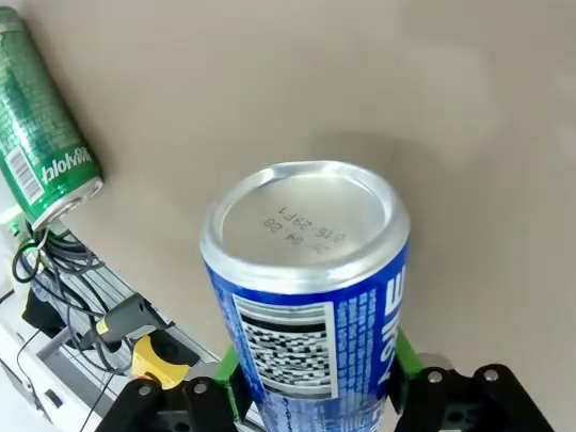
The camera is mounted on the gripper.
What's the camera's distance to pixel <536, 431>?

approximately 0.069 m

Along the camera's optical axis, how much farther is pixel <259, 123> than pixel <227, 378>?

approximately 0.056 m

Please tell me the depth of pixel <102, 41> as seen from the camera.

approximately 0.180 m

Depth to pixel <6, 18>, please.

approximately 0.178 m

